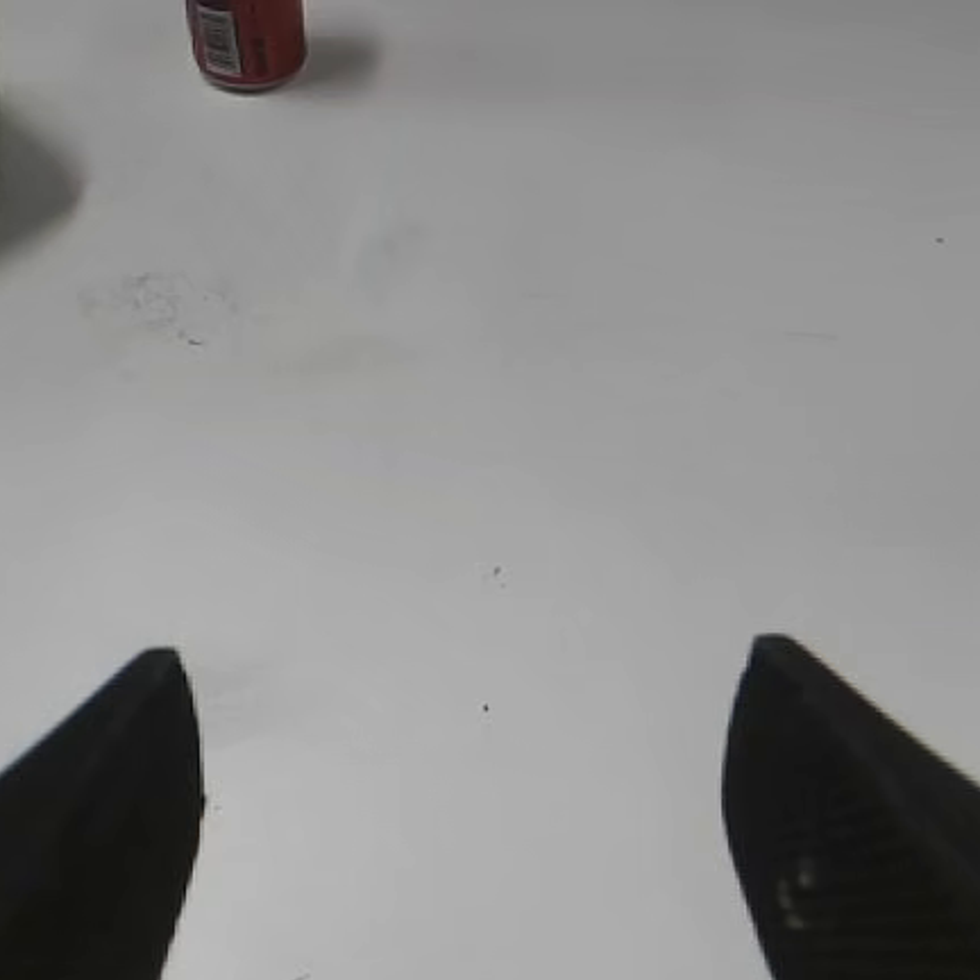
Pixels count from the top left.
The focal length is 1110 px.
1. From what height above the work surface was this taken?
32.0 centimetres
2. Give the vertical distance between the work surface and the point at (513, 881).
0.0 centimetres
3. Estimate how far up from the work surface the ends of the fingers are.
20.9 centimetres
